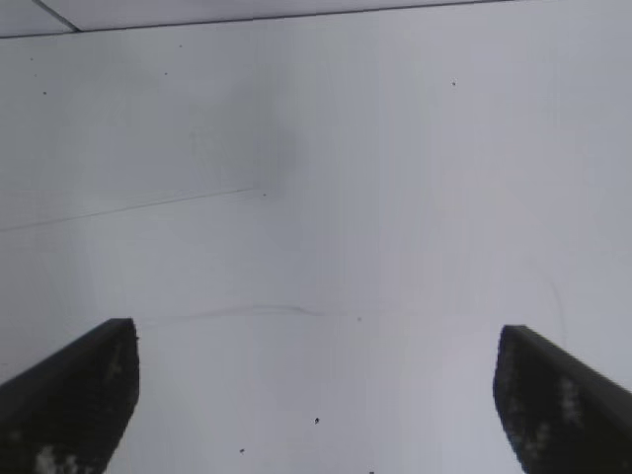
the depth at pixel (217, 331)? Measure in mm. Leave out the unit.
304
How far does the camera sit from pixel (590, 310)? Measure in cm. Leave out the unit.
29.8
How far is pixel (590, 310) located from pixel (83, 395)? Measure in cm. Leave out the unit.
28.7
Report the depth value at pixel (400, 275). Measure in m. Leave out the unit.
0.302
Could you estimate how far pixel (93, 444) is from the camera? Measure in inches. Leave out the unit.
3.9
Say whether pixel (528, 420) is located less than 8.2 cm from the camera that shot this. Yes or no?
No.
